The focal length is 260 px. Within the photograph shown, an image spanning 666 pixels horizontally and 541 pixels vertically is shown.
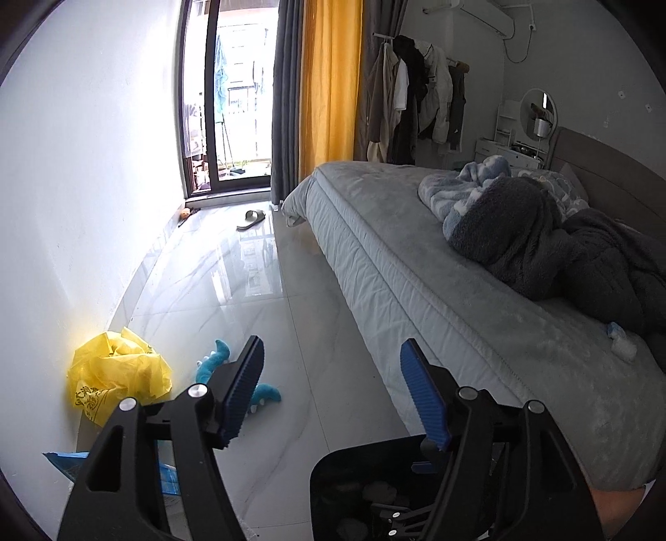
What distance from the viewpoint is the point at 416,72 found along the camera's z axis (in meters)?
1.26

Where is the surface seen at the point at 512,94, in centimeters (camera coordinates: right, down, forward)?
(185.4, -186.2, 161.2)

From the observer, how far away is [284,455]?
503 mm

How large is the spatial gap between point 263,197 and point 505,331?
1.93 metres

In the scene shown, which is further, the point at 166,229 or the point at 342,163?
the point at 166,229

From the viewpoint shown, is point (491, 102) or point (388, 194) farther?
point (491, 102)

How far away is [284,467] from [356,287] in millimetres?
474

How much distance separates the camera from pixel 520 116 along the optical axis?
162.3 centimetres

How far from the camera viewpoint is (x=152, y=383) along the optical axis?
0.53 meters

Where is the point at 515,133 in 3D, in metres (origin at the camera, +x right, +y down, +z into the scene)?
(1.822, -1.403, 1.742)

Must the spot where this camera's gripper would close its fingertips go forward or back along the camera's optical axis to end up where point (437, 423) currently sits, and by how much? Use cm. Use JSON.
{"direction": "back", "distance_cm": 6.2}

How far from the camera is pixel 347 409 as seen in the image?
62.3 centimetres

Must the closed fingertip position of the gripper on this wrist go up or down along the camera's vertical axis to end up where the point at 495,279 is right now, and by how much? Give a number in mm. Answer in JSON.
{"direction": "up", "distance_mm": 29}

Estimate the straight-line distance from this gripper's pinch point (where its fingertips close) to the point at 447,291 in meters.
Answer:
0.29

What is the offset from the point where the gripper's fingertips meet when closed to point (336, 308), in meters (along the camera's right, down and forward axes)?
(0.021, 0.089, 0.823)

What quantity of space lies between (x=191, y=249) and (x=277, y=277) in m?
0.60

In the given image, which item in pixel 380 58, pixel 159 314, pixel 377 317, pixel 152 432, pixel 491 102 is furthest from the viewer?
pixel 491 102

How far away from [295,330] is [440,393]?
0.81m

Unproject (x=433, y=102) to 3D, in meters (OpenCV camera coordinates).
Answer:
(0.777, -1.319, 1.510)

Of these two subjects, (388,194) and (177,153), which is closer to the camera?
(388,194)

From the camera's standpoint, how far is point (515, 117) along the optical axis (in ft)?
5.49

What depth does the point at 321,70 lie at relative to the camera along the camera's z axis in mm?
1300

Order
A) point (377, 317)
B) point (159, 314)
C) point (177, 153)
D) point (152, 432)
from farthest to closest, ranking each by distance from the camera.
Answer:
point (177, 153)
point (159, 314)
point (377, 317)
point (152, 432)

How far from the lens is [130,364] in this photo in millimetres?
498

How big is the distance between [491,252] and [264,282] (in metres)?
0.89

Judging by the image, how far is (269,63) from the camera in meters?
1.45

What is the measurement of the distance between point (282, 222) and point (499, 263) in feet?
4.48
